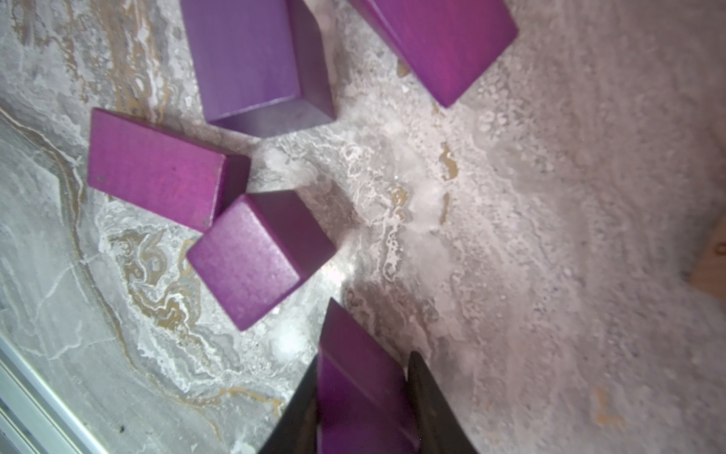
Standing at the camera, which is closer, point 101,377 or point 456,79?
point 456,79

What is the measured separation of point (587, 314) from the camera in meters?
0.086

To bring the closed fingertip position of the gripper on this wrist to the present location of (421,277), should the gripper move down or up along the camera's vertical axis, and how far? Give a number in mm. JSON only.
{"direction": "up", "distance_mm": 32}

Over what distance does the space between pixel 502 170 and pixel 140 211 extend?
0.151 meters

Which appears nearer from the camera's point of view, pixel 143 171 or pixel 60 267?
pixel 143 171

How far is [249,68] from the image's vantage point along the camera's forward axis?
65mm

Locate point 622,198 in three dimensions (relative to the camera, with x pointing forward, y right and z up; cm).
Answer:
(7.9, 8.0, 0.7)

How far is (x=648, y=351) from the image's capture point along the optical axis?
8.4 cm

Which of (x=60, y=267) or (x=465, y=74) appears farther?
(x=60, y=267)

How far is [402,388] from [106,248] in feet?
0.483

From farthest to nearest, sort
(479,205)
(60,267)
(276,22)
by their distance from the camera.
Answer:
(60,267)
(479,205)
(276,22)

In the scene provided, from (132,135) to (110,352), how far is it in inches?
4.36

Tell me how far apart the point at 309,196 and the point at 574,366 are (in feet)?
0.362

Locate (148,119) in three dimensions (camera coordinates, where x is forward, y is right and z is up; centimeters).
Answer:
(10.8, -9.1, 4.1)

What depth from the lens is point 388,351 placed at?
101 mm

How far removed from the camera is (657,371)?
84 millimetres

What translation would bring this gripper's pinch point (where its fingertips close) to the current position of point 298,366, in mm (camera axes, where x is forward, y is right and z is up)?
(16, -29, -7)

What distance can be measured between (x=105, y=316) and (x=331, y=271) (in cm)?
12.4

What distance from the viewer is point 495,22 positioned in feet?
0.241

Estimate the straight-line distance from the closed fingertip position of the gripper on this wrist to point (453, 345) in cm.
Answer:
3.4

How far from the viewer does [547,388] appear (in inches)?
3.61

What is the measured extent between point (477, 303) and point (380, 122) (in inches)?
2.73

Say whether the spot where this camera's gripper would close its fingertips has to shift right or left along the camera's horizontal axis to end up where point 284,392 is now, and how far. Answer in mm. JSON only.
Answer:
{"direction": "left", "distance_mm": 36}

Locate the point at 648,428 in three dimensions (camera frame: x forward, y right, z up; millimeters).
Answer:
(87, 98, -66)

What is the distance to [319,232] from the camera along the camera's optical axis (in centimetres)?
9.5

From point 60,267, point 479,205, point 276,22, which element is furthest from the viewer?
point 60,267

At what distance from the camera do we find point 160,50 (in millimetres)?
102
